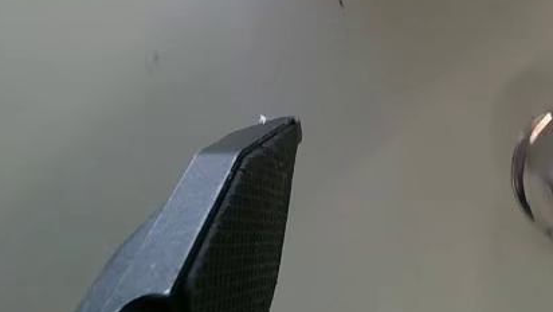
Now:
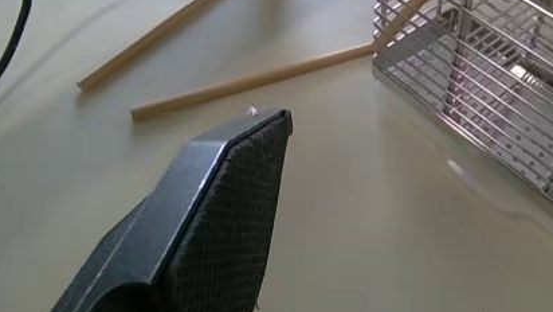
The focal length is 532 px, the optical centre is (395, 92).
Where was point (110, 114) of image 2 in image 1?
out of view
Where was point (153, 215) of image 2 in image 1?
on the gripper
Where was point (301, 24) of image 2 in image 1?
out of view
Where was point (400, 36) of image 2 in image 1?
out of view
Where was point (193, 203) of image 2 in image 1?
on the gripper
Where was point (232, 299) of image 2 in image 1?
on the gripper
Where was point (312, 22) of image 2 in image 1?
out of view
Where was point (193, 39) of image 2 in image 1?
out of view
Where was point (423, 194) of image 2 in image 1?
out of view
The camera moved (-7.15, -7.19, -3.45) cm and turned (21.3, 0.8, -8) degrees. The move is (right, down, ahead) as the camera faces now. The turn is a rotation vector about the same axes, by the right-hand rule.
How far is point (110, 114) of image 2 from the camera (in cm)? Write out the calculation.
Same point in image 1: out of view, so can't triangulate
Depth ≈ 33.2 cm
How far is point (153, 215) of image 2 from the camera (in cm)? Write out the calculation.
Same point in image 1: it moves with the camera, so can't triangulate
Depth ≈ 6.5 cm
